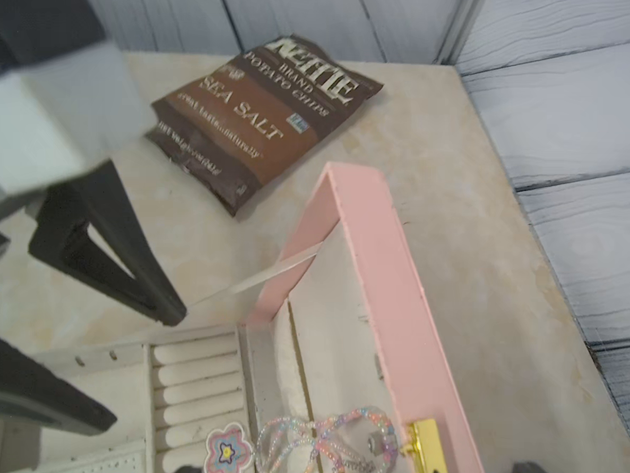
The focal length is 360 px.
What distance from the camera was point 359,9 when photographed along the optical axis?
0.539 m

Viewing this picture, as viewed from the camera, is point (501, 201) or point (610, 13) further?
point (501, 201)

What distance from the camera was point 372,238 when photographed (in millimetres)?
142

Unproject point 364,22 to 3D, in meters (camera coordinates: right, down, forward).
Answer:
(0.078, -0.295, 0.553)

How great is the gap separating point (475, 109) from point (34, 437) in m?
0.608

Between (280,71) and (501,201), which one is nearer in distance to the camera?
(501,201)

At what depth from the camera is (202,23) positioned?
520mm

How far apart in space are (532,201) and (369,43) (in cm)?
33.7

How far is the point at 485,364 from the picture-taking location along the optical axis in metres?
0.360

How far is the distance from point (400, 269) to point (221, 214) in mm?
307

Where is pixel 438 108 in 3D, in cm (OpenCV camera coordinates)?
(19.6, -18.4, 55.4)

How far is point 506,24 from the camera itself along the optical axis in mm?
487

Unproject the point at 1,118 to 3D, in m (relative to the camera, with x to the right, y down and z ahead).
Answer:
(-0.064, -0.022, 0.084)

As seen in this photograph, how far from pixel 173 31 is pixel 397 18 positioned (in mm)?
319

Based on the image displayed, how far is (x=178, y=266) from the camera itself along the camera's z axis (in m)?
0.376

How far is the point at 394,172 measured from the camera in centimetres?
47.5

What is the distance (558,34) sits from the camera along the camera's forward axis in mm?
418

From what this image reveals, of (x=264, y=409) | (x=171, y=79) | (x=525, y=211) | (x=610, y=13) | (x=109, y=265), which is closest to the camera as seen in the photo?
(x=109, y=265)

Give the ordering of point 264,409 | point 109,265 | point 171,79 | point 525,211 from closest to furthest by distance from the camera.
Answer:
point 109,265, point 264,409, point 525,211, point 171,79

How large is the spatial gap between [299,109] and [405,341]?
409mm

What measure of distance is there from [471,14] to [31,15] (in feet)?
1.961

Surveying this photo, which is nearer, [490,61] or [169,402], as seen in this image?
[169,402]

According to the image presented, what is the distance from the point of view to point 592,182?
1.243 ft
